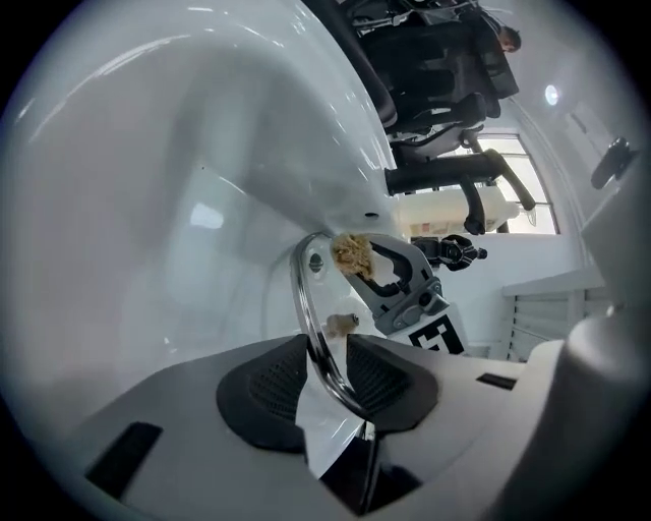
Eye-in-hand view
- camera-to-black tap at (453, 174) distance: 6.2 inches
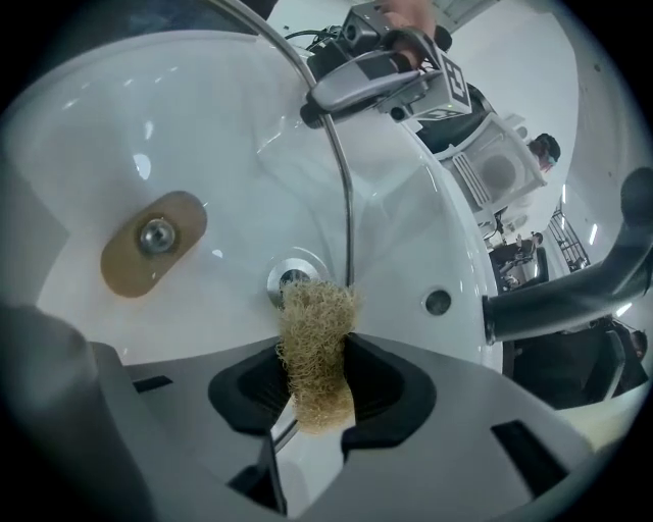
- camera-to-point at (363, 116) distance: 7.2 inches
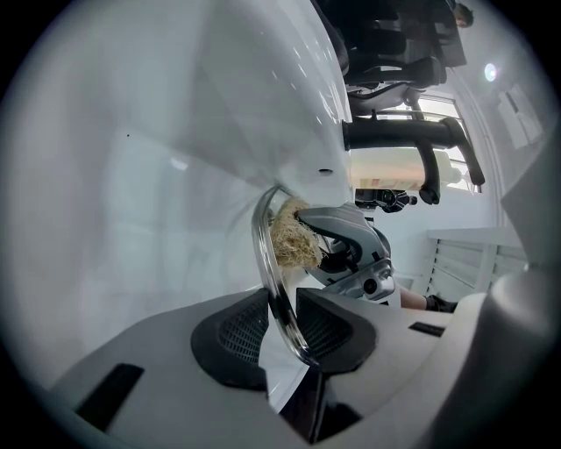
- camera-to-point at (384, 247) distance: 5.0 inches
